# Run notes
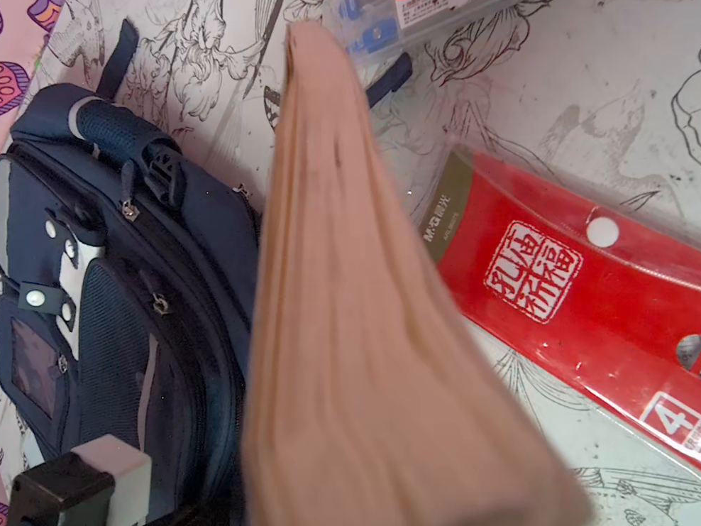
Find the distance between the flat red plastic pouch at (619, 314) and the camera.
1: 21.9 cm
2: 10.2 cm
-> 1
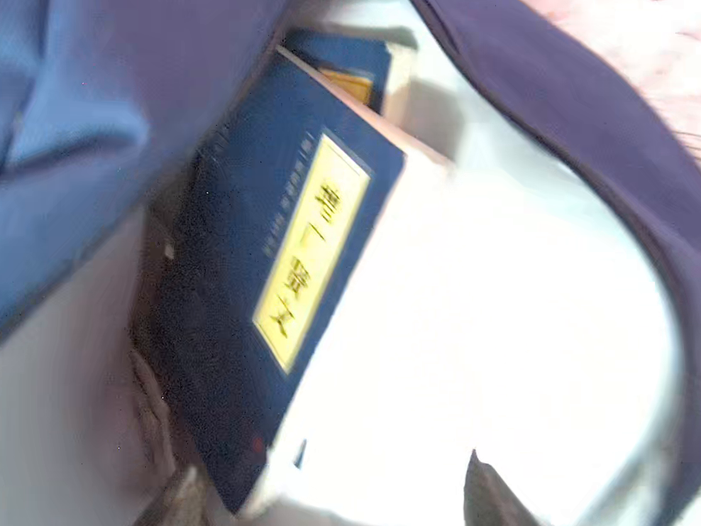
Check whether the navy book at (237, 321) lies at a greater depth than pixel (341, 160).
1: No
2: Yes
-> 2
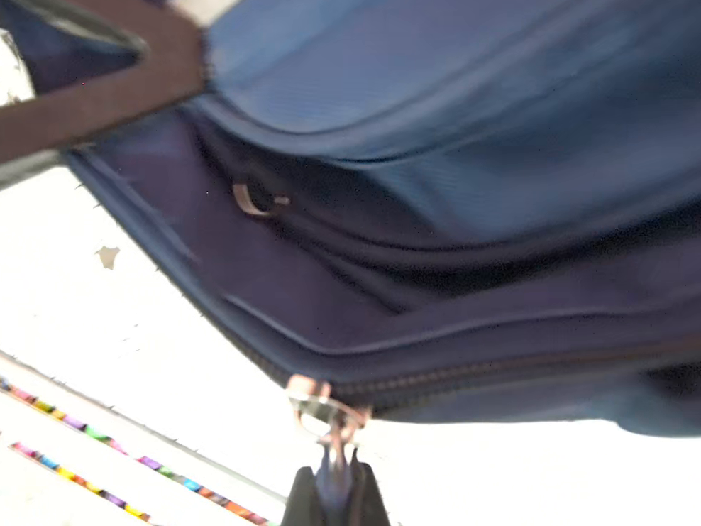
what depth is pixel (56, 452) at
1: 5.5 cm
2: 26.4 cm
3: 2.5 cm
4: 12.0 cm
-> 2
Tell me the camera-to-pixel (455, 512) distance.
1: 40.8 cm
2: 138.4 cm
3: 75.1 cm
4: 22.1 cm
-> 4
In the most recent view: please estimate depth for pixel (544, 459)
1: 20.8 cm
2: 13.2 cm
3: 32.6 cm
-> 1
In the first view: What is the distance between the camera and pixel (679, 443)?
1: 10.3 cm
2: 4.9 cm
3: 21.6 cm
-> 3
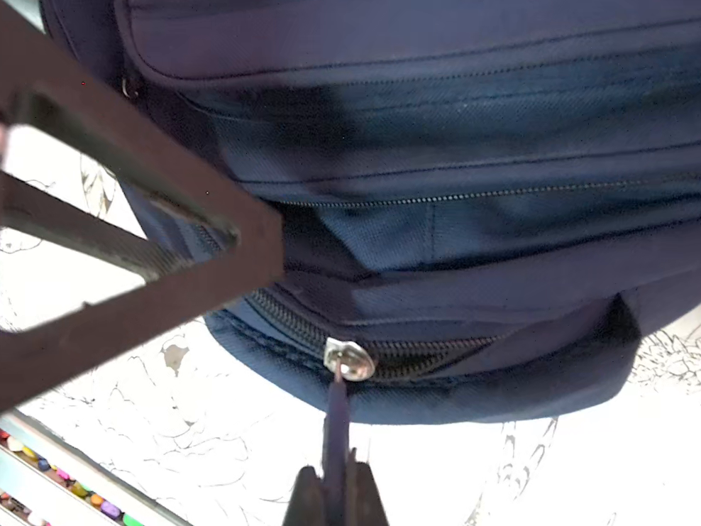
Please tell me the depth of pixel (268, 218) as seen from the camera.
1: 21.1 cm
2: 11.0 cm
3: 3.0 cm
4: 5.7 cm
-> 2
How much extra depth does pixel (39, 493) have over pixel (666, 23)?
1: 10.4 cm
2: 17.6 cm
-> 2
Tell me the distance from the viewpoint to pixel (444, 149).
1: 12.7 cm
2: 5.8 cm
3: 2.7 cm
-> 1
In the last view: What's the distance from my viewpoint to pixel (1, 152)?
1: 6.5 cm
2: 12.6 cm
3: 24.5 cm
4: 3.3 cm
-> 1
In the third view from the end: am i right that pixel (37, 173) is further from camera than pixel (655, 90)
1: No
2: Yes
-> 1
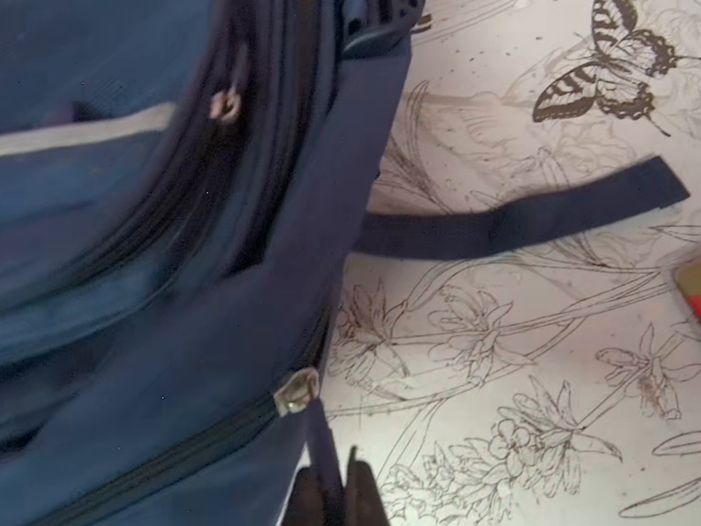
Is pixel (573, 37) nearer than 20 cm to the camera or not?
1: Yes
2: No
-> 2
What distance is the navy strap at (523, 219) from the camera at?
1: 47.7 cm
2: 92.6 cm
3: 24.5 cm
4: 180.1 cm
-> 3
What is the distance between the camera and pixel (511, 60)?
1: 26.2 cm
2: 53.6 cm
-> 1
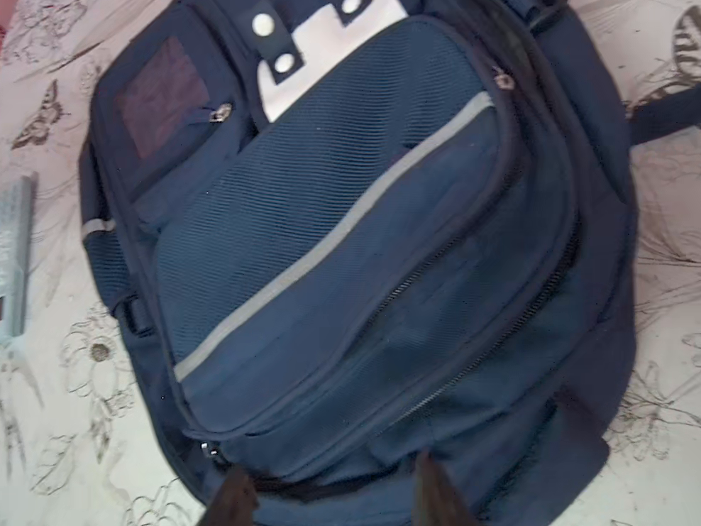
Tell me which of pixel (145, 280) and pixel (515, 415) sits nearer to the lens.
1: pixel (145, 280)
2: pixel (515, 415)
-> 2
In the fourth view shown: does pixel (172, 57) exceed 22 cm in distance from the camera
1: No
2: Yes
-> 1
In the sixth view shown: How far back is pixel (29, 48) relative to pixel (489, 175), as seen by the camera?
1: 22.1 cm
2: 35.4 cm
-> 2
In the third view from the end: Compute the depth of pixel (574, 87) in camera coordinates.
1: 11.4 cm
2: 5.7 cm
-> 1
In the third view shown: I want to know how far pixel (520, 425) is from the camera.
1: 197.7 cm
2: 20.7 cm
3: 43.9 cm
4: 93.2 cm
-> 2
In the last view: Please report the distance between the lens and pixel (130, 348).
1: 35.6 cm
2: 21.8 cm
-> 1
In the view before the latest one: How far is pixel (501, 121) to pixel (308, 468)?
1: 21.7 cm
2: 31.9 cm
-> 1
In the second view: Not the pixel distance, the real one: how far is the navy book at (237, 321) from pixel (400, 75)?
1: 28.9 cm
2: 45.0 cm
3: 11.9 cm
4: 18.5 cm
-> 3
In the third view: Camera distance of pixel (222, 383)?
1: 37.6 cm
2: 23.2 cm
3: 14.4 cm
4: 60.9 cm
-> 2
